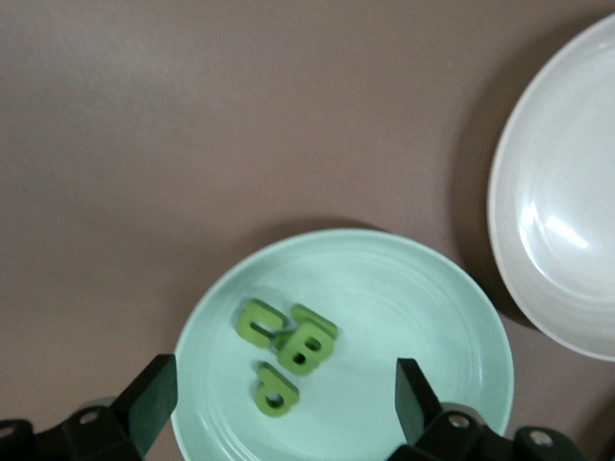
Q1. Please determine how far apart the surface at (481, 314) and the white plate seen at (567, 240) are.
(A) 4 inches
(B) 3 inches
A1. B

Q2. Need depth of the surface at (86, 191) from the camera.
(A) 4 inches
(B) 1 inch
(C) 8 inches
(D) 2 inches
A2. C

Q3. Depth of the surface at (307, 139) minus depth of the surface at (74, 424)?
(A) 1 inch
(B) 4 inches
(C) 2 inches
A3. B

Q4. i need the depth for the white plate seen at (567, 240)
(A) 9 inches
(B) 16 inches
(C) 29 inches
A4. A

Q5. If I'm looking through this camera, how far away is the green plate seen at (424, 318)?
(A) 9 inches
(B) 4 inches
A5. A

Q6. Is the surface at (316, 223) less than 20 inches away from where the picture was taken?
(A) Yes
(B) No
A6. A

